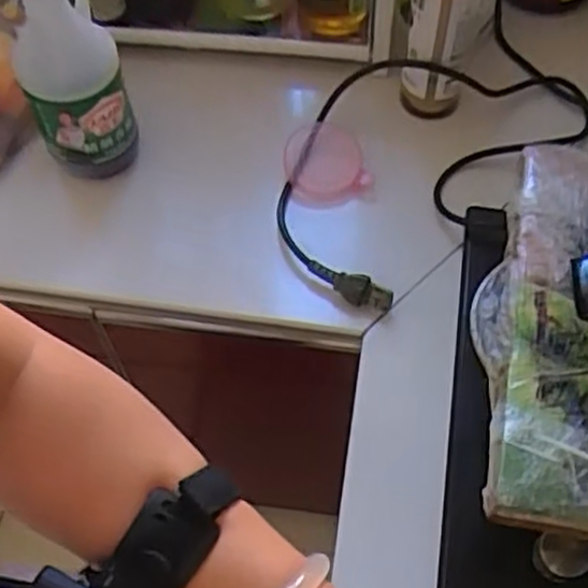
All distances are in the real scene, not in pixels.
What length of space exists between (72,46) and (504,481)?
19.52 inches

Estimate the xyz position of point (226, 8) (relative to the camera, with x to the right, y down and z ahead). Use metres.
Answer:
(-0.073, -0.315, 0.900)

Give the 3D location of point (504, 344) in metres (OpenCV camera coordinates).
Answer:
(0.156, 0.038, 0.564)

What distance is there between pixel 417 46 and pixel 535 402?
38.3 cm

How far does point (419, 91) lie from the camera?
2.602 ft

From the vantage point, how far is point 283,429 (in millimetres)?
1309

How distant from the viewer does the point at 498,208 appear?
0.736 metres

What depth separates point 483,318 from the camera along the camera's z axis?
0.590 m

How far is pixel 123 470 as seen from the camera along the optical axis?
351 millimetres

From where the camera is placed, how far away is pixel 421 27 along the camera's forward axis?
0.734m

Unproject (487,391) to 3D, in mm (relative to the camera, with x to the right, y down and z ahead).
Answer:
(144, 73, 564)

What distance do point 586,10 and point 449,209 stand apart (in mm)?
335

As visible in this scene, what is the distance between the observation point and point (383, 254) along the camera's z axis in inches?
29.41

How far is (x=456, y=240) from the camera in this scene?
73.0 centimetres

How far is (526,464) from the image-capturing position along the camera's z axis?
0.510m

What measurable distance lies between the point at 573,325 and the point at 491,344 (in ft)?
0.198

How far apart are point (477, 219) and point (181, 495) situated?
0.475m

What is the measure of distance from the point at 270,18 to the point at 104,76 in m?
0.264
